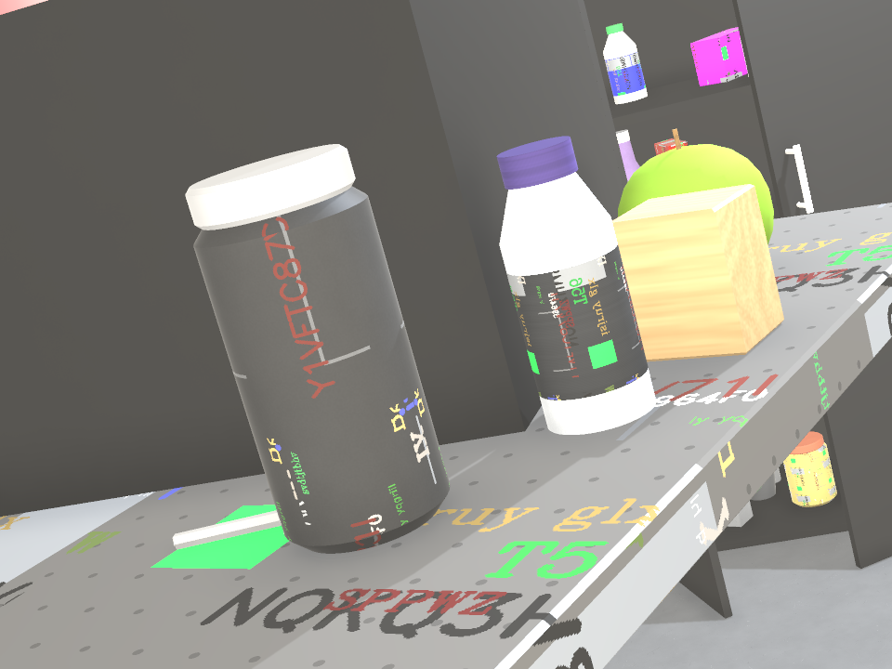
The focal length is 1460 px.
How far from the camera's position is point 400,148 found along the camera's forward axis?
1.924ft

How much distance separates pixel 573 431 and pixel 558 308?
52 millimetres

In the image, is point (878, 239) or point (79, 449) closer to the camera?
point (79, 449)

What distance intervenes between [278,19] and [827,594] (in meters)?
1.98

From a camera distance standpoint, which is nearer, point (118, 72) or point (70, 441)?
point (118, 72)

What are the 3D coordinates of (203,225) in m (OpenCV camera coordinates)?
(-0.084, -0.038, 0.507)

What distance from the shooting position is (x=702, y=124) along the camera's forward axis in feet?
8.95

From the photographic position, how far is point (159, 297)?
63.8cm

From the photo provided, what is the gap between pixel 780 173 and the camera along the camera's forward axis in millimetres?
2257

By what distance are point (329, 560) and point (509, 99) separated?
25.3cm

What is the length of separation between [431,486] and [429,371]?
0.299 feet

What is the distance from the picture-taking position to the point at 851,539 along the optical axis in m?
2.40

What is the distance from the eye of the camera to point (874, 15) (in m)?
2.27

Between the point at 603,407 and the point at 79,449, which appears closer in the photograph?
the point at 603,407

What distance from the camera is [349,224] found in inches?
19.88

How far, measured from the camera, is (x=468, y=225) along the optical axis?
23.15 inches

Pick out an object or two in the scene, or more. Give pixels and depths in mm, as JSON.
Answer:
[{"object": "block", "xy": [700, 273], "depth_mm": 626}]

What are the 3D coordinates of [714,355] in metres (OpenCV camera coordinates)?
(0.116, 0.009, 0.636)
